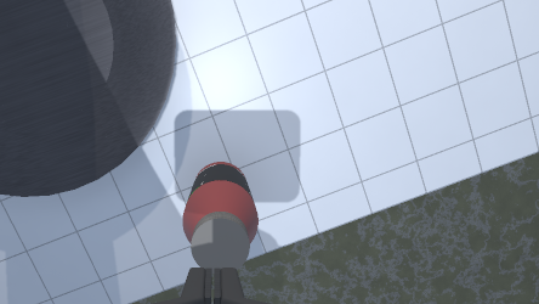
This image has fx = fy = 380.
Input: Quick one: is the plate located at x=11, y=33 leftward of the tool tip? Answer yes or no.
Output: Yes.
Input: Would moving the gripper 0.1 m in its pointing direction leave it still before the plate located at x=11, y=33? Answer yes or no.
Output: Yes.
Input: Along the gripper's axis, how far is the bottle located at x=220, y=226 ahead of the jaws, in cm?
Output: 3.8 cm.
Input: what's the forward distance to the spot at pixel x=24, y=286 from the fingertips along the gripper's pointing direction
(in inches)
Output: 6.9 in.
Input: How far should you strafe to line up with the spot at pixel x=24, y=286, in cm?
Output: 17.2 cm to the left.
